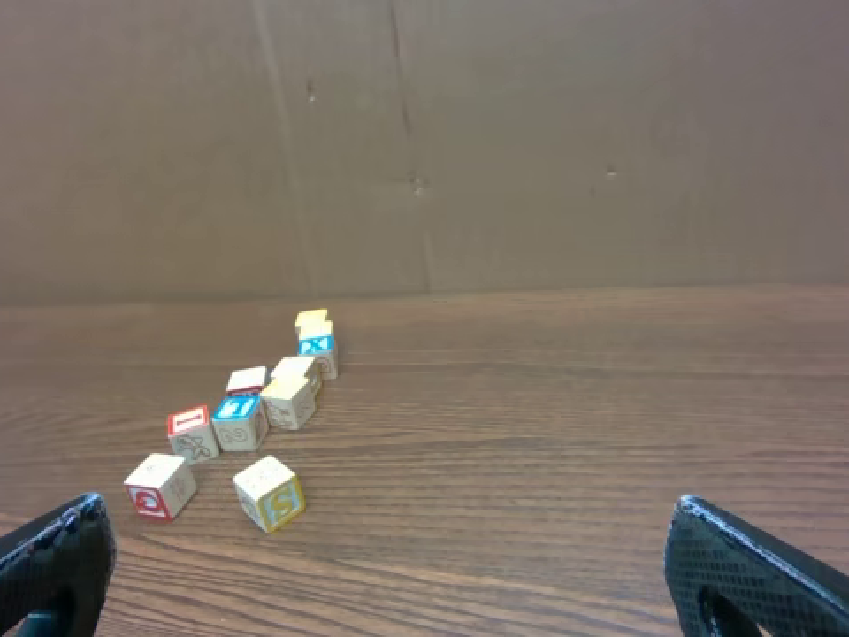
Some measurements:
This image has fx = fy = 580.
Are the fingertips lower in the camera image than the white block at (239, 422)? Yes.
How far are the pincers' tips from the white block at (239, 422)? About 34.7 cm.
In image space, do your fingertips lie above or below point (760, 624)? Above.
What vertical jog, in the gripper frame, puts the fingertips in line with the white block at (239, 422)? Down: 17.5 cm.
